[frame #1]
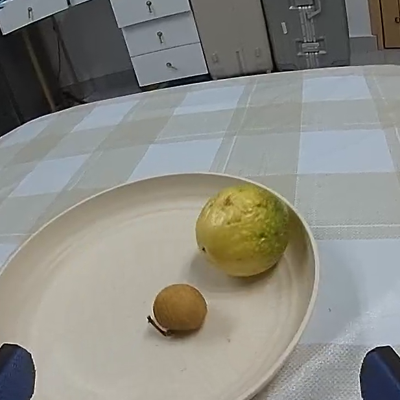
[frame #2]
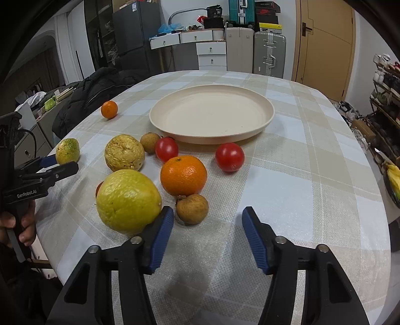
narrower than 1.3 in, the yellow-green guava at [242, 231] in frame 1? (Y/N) N.
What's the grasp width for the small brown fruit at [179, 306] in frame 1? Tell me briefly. Around 1.1 in across.
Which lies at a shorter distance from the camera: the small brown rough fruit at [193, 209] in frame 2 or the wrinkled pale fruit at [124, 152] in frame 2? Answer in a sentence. I'd say the small brown rough fruit.
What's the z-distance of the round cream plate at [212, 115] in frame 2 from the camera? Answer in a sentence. It's roughly 9.6 in from the lens.
